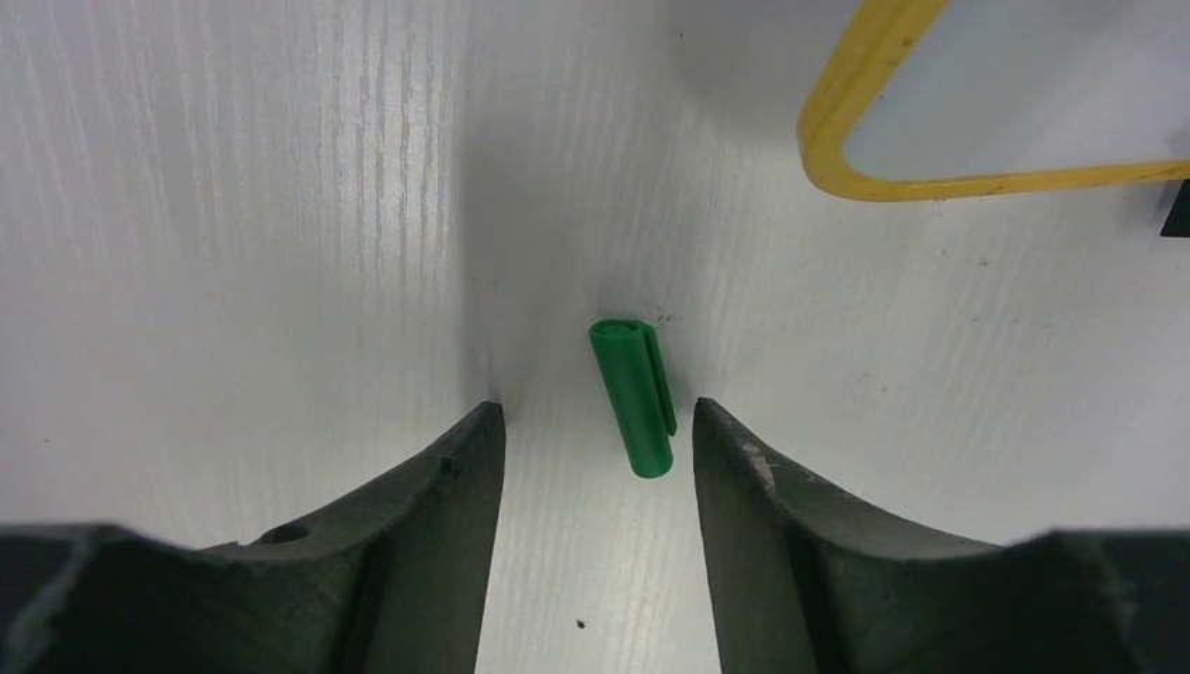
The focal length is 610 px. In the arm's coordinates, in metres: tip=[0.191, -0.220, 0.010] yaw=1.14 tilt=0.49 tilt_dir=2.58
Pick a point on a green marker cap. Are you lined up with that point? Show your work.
Green marker cap: pixel (626, 347)
Going straight down, the gripper lands at: (595, 409)
Error right in the image ≈ 0.007 m
Error up in the image ≈ 0.021 m
Image right, in the arm's axes = (cos(yaw), sin(yaw)) = (cos(1.14), sin(1.14)) = (0.418, 0.909)
Image up, in the arm's axes = (-sin(yaw), cos(yaw)) = (-0.909, 0.418)
Move = error right · image right + error up · image up = 0.007 · (0.418, 0.909) + 0.021 · (-0.909, 0.418) = (-0.016, 0.015) m
New position = tip + move = (0.191, -0.220) + (-0.016, 0.015) = (0.175, -0.205) m
Distance to move = √((-0.016)² + 0.015²) = 0.022 m
Lined up (within 0.02 m)? 0.022 ≥ 0.02, so no
